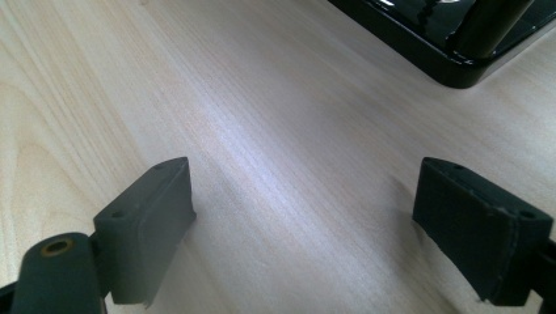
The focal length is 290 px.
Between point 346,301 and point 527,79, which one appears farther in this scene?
point 527,79

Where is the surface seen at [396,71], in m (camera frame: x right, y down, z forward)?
(0.056, -0.040, 0.134)

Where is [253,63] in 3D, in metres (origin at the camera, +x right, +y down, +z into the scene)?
(-0.012, -0.045, 0.138)

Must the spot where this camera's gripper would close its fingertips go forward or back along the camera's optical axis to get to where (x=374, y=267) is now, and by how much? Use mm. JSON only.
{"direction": "back", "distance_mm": 19}

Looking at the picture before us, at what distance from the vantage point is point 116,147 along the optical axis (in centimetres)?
11.7

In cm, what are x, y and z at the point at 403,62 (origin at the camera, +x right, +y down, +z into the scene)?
(6.1, -4.6, 13.7)

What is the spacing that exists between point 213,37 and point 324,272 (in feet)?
0.41

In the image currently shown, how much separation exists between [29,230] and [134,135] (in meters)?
0.05

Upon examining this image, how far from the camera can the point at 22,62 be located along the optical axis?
14.1 centimetres

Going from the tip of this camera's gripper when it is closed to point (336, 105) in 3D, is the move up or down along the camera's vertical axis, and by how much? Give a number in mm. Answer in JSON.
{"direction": "up", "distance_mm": 29}

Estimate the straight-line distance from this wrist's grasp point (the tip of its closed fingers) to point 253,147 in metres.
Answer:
0.02

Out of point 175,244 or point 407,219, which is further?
point 407,219

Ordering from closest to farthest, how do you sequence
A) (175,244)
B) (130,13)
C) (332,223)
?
(175,244), (332,223), (130,13)

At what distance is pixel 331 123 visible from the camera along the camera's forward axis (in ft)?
0.40

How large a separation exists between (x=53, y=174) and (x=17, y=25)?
105mm

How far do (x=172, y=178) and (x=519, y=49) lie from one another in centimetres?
16.1

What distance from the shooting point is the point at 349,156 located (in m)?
0.11

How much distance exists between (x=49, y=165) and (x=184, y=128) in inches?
2.14

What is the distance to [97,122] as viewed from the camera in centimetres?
12.3

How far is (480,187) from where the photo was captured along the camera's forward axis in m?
0.07

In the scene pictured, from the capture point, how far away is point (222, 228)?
10.0 cm

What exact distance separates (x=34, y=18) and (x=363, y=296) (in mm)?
214

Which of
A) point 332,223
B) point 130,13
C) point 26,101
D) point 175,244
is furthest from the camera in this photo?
point 130,13

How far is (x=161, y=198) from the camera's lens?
0.230 ft

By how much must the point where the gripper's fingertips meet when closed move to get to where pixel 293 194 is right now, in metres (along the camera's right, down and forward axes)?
(-0.003, 0.007, -0.006)

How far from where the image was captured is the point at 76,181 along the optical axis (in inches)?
4.32

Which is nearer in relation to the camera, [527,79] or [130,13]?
[527,79]
